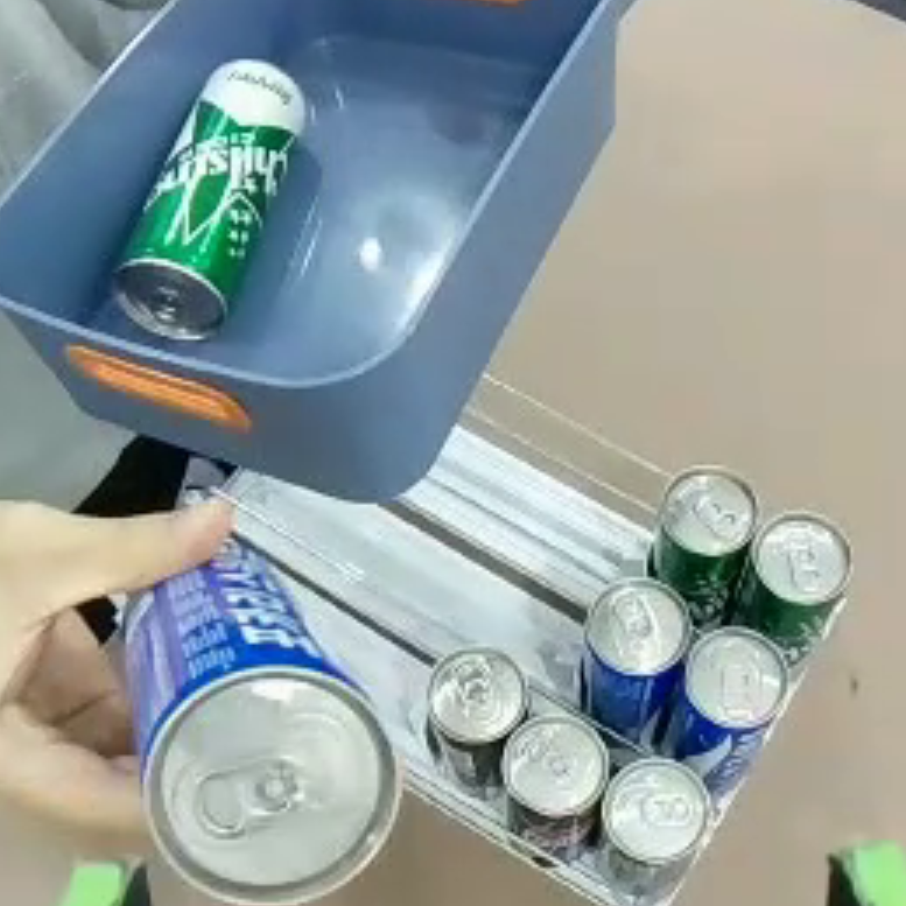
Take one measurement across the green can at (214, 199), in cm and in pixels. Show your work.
Physical size ≈ 5.5 cm
Opposite edges: (159, 174), (265, 222)
Apparent size = √((265 - 159)² + (222 - 174)²) = 116 px
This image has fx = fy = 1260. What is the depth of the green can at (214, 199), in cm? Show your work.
Depth = focal length × physical size / apparent size = 1260 × 5.5 / 116 = 59.7 cm
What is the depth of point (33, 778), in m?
0.373
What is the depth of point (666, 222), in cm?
90.5
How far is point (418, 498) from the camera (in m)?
0.802
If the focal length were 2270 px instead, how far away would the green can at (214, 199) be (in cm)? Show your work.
Depth = focal length × physical size / apparent size = 2270 × 5.5 / 116 = 107.6 cm
